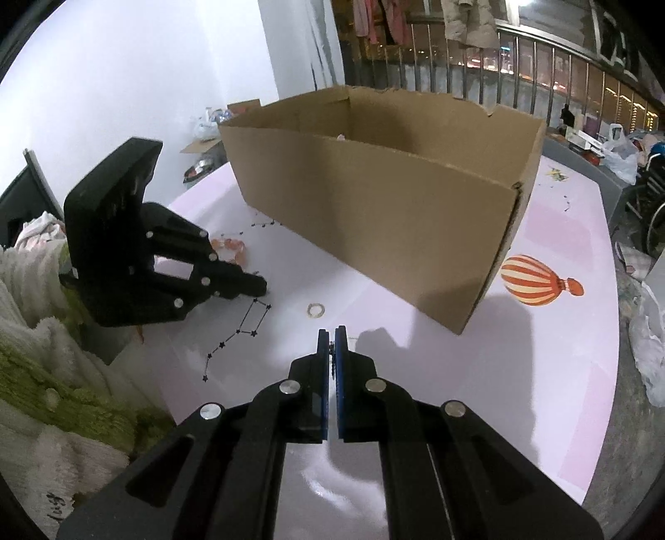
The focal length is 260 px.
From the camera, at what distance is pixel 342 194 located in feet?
0.509

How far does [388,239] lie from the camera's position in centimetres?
15.1

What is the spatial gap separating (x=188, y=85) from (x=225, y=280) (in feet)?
5.168

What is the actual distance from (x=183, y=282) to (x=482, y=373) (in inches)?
8.47

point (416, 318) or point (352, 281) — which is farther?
point (352, 281)

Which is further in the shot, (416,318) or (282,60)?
(282,60)

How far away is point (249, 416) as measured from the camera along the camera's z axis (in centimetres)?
6.3

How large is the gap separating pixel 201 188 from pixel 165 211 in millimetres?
231

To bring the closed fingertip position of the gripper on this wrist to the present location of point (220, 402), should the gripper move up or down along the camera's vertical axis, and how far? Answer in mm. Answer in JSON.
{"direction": "down", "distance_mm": 50}

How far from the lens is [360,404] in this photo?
7.4 centimetres

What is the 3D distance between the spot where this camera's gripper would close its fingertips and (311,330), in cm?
5.2

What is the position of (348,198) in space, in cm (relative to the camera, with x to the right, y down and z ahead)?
(1.2, -4.9, 15.3)

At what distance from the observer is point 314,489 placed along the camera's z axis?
0.352ft

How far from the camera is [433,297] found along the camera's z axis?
0.154 metres

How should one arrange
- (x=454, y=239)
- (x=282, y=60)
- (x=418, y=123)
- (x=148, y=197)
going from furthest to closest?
1. (x=148, y=197)
2. (x=282, y=60)
3. (x=418, y=123)
4. (x=454, y=239)

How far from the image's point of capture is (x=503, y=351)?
5.59 inches

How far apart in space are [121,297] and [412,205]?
190 mm

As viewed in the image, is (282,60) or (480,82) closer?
(282,60)

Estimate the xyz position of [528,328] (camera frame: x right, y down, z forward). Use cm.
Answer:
(15.0, 3.9, 14.7)

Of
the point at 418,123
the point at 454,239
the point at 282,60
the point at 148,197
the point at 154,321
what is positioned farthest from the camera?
the point at 148,197

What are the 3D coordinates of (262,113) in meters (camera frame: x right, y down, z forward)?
(-0.081, -0.201, 0.261)

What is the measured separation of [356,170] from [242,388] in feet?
0.508

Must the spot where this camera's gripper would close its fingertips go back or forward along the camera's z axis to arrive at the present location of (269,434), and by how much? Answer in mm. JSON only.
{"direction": "back", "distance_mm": 72}

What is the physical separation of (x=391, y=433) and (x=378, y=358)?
102 millimetres

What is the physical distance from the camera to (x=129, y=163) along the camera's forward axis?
108mm

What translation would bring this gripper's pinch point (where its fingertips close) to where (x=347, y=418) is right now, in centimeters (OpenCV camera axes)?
(0.5, 0.6, -6.1)

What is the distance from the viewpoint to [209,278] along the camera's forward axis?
0.177 m
